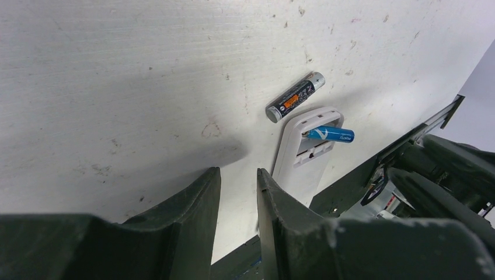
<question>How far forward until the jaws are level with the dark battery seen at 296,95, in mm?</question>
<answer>approx. 35 mm</answer>
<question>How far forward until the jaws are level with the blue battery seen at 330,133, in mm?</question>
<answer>approx. 38 mm</answer>
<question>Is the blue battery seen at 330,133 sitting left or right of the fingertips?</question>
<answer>right</answer>
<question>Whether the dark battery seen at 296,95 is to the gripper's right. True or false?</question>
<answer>true</answer>
